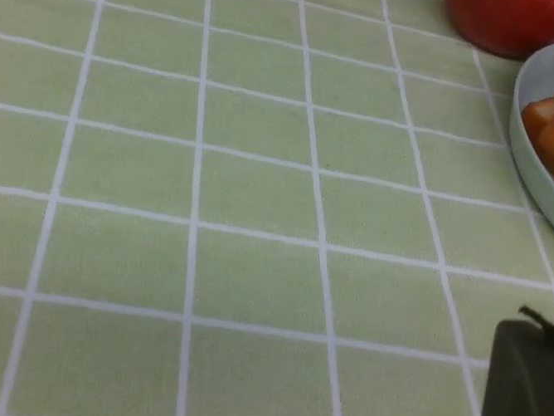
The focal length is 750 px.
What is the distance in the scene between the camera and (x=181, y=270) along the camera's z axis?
0.24m

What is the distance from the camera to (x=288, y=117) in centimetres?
30.8

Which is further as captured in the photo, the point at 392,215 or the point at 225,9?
the point at 225,9

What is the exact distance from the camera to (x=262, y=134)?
29.7cm

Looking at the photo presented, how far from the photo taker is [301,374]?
22.8cm

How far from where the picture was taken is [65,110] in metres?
0.27

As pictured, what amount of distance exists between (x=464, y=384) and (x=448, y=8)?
220 mm

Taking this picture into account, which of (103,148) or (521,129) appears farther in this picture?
(521,129)

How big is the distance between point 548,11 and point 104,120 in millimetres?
219

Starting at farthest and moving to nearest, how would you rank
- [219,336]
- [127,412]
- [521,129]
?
[521,129] → [219,336] → [127,412]

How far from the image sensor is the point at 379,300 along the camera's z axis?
0.848 feet

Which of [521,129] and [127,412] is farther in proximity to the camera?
[521,129]

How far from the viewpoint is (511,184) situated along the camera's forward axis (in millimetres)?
326

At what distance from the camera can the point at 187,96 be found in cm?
29.7

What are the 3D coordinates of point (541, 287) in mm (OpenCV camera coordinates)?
(100, 30, 289)

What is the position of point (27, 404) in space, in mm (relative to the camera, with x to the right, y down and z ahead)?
(-65, 51, 195)

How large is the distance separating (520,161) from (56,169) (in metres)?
0.20

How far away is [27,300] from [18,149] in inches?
2.40

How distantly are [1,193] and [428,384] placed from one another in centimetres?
14.9

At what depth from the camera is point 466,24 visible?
15.12 inches

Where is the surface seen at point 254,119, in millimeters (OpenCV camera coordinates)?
(-9, -36, 301)

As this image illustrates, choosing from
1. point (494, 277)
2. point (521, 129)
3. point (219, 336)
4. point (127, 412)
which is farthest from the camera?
point (521, 129)

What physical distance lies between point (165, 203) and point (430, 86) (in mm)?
160
